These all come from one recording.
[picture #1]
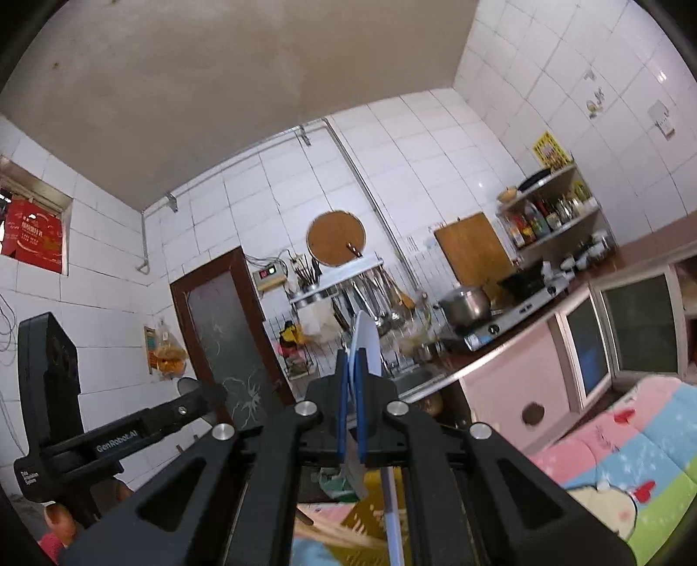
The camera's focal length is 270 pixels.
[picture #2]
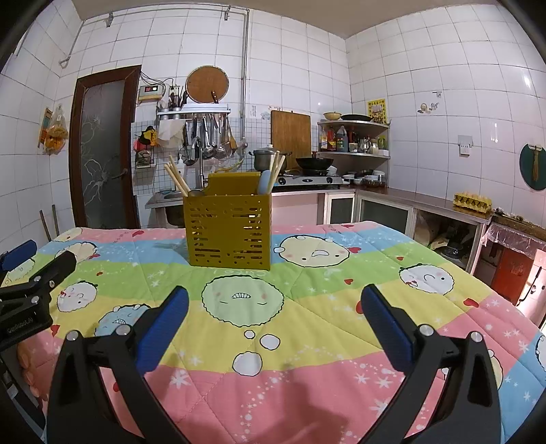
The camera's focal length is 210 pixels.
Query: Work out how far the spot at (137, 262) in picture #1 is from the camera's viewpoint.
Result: 1.62 m
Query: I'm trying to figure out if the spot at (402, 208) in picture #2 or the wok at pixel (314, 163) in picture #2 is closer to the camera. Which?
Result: the spot at (402, 208) in picture #2
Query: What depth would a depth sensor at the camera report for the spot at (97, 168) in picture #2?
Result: 1.22 m
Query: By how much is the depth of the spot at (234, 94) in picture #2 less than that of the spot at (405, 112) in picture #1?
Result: 0.34 m
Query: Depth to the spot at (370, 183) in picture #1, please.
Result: 1.75 m
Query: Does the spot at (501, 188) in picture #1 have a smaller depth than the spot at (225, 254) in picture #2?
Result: nope
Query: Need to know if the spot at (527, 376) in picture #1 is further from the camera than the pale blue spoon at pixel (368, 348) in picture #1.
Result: yep
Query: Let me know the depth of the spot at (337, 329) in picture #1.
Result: 1.49 m
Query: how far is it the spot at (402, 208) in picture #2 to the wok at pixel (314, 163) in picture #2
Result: 0.76 m
